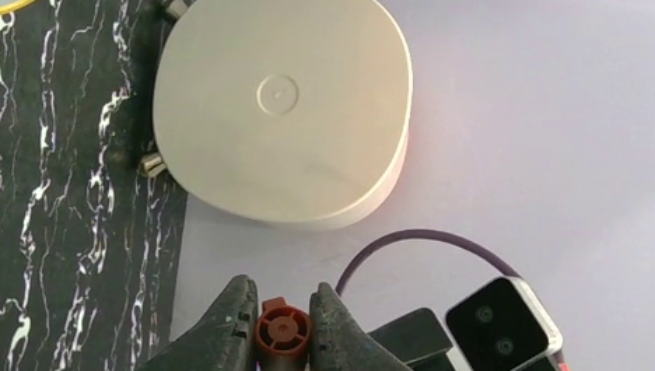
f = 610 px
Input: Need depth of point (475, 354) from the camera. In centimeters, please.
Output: It's roughly 30.0cm from the lens.
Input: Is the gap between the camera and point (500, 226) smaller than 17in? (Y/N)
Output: N
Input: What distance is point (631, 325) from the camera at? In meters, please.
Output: Point (631, 325) sits about 0.716m away.
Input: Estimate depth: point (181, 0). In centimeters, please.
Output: Depth: 59.8cm.
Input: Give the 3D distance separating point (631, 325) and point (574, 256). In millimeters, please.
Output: Best guess: 102mm.
